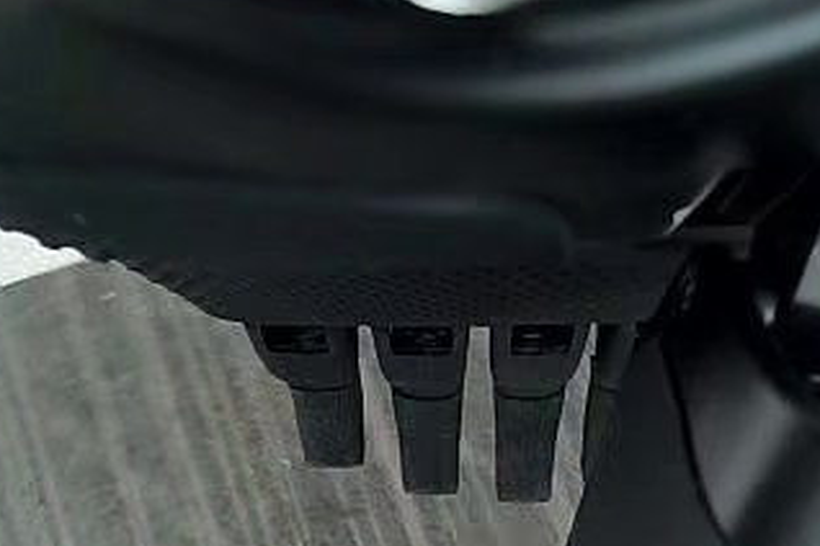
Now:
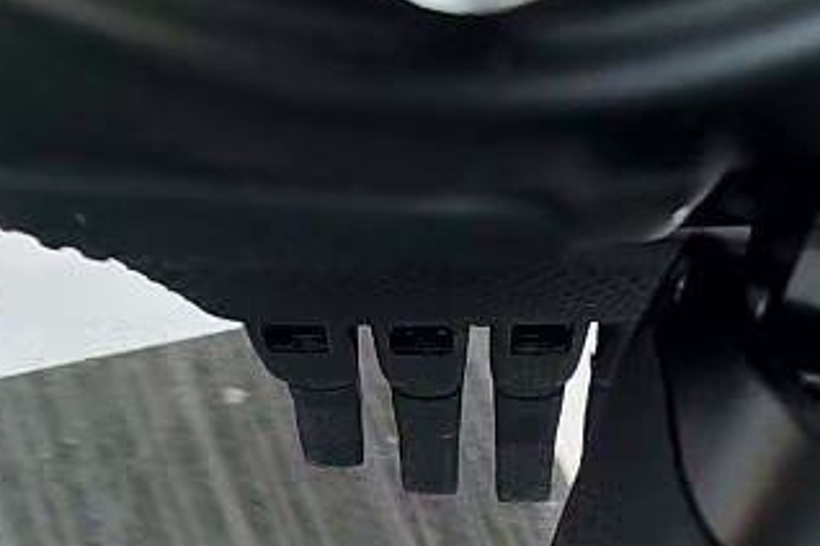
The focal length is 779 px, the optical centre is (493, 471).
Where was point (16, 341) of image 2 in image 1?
hidden
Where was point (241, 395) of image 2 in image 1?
hidden
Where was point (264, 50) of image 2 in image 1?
on the gripper
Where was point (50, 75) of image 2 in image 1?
on the gripper
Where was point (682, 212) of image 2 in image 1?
on the gripper
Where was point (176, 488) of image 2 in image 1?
hidden
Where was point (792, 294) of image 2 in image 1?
on the gripper
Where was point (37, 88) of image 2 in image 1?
on the gripper
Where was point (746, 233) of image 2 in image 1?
on the gripper
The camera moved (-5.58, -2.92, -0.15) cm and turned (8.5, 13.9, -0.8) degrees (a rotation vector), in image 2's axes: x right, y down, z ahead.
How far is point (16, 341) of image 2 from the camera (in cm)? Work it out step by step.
Same point in image 1: hidden, so can't triangulate
Depth by eye ≈ 54.1 cm
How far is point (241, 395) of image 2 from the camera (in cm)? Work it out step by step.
Same point in image 1: hidden, so can't triangulate
Depth by eye ≈ 59.3 cm
